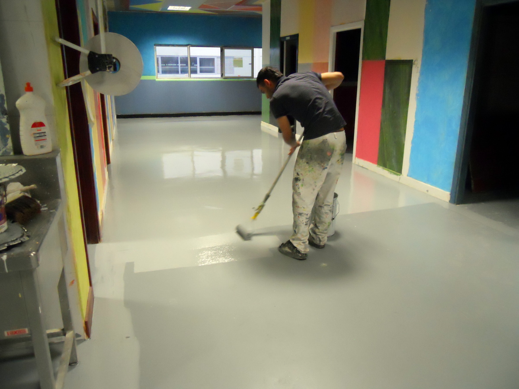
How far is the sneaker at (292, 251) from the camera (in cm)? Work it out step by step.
Opposite edges: (282, 243), (303, 260)
Real size parallel to the image plane ≈ 22.6 cm
Size in the image = √((303 − 282)² + (260 − 243)²) = 27 px
Focal length ≈ 420 px
Distance from the camera = focal length × real size / size in the image = 420 × 22.6 / 27 = 351.6 cm
